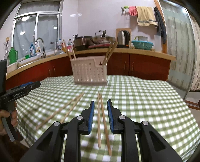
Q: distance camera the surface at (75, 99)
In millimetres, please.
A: 300 millimetres.
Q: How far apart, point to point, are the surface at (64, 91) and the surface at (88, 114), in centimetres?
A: 32.7 centimetres.
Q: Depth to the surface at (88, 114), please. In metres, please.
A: 0.085 metres.
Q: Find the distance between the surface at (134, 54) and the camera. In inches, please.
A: 21.9 inches.
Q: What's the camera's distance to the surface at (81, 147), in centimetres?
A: 12.6 centimetres.
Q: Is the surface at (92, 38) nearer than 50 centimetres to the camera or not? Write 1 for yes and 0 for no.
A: 0
